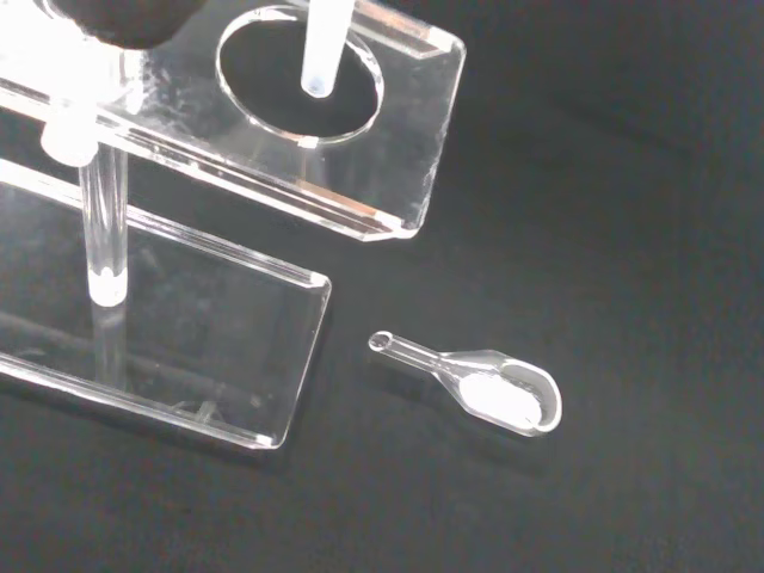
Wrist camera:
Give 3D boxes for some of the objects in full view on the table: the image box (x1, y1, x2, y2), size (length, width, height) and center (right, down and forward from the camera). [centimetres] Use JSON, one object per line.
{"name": "clear glass weighing funnel", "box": [369, 332, 562, 437], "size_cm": [10.3, 3.1, 1.6], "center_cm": [4.4, 4.7, 37.4]}

